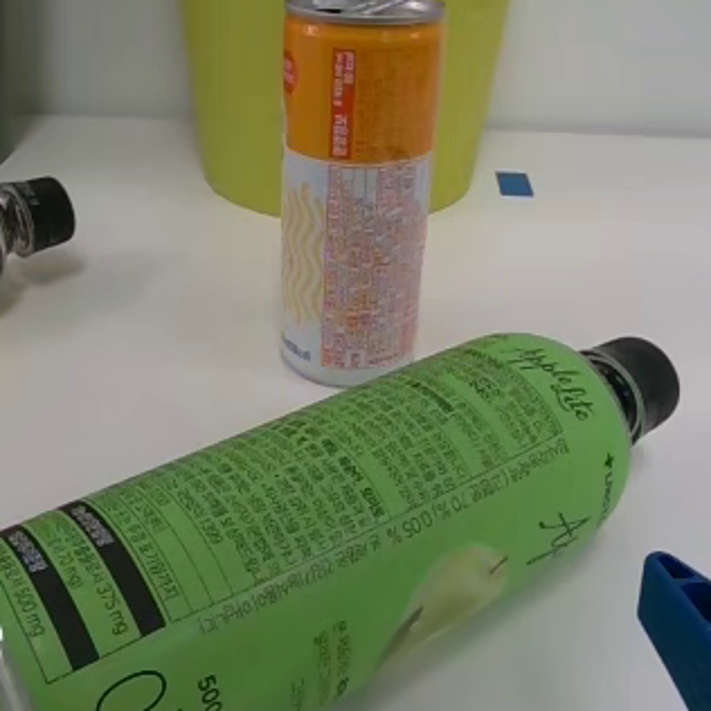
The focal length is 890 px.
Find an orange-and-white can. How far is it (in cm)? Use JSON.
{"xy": [358, 88], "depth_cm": 26.9}
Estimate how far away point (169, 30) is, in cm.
58.2
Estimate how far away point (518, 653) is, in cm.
22.6
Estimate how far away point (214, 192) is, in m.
0.493
